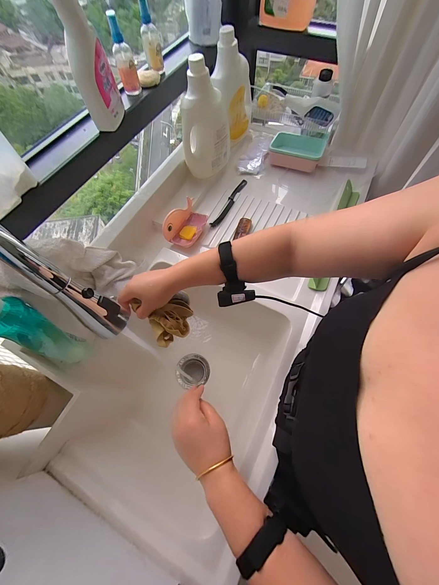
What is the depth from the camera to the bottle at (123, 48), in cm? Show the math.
Edge pixels: (109, 9), (135, 95)
Physical span across the view ≈ 20.9 cm
Span in pixels = √((135 - 109)² + (95 - 9)²) = 90 px
Focal length ≈ 230 px
Depth = focal length · physical span / span in pixels = 230 · 20.9 / 90 = 53.4 cm
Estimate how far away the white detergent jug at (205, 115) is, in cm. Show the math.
Edge pixels: (201, 53), (207, 178)
Physical span across the view ≈ 37.0 cm
Span in pixels = √((207 - 201)² + (178 - 53)²) = 125 px
Depth = focal length · physical span / span in pixels = 230 · 37.0 / 125 = 68.1 cm
